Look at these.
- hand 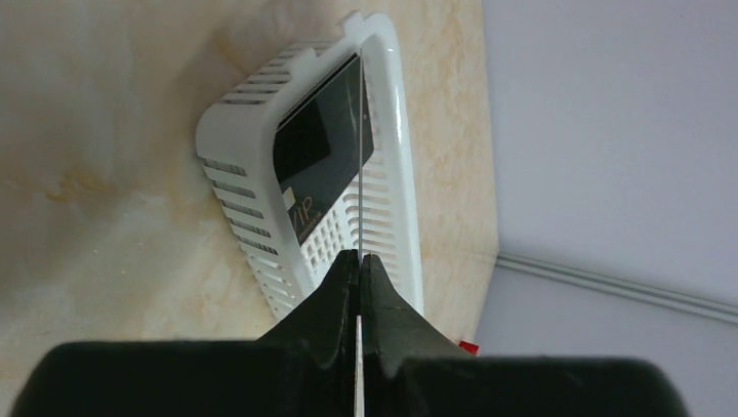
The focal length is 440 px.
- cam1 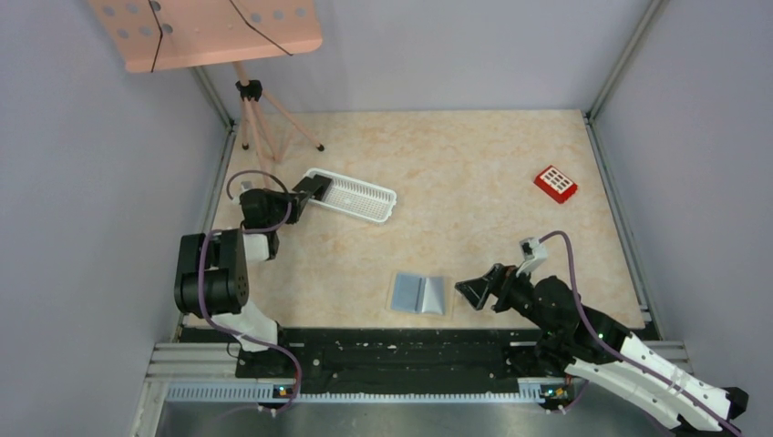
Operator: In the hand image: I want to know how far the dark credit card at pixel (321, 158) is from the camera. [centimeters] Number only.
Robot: 19.0
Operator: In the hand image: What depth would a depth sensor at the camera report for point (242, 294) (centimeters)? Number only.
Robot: 20.3
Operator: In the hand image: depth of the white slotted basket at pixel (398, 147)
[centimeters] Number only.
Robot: 23.1
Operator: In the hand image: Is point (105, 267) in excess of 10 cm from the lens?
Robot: yes
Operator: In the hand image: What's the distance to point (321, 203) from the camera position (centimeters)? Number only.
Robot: 19.8
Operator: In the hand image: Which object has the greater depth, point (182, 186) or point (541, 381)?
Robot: point (182, 186)
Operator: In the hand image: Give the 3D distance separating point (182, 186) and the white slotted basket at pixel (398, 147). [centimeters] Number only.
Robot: 11.2
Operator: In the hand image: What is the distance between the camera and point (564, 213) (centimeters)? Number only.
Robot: 77.7
